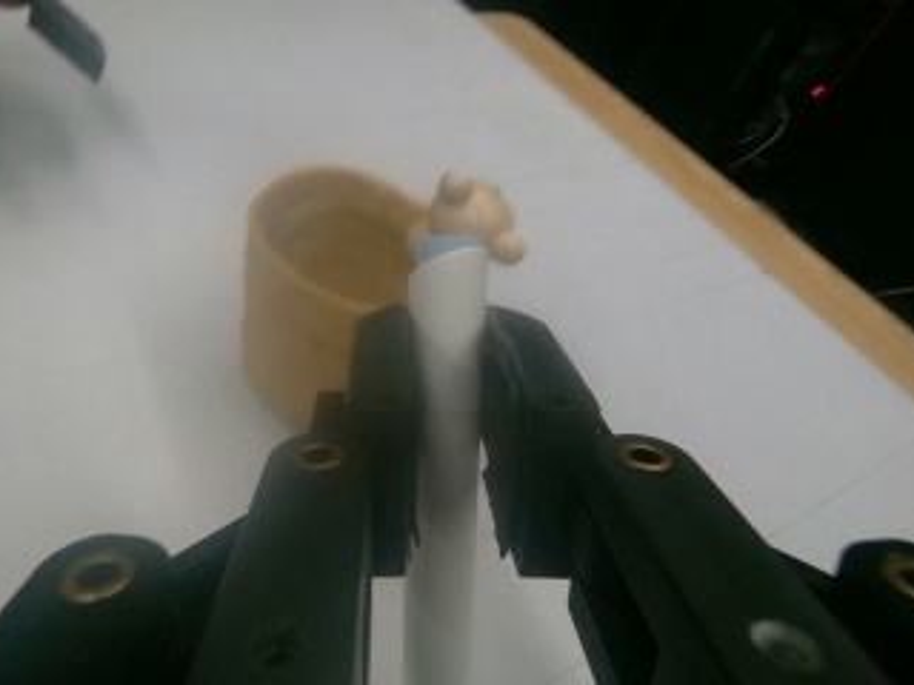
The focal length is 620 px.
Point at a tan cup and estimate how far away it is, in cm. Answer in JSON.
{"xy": [332, 218], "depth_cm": 23.6}
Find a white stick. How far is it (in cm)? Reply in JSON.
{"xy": [449, 278], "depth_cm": 8.5}
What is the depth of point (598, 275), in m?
0.347
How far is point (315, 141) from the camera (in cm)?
37.7
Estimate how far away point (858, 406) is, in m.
0.319
